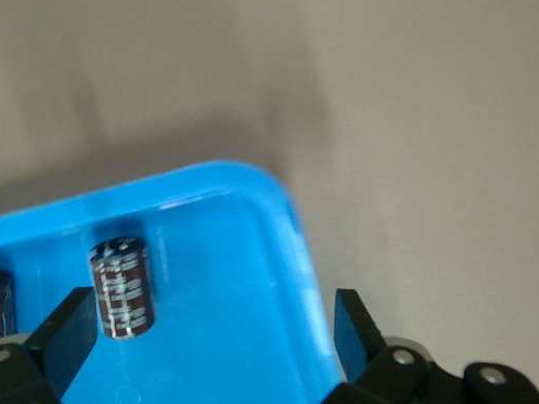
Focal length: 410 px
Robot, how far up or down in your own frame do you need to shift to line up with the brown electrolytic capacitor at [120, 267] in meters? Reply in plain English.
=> Around 0.004 m up, I think.
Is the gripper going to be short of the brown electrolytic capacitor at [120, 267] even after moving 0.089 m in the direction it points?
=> no
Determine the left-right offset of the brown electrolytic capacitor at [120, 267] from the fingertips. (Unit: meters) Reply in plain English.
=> Roughly 0.050 m to the left for the brown electrolytic capacitor at [120, 267].
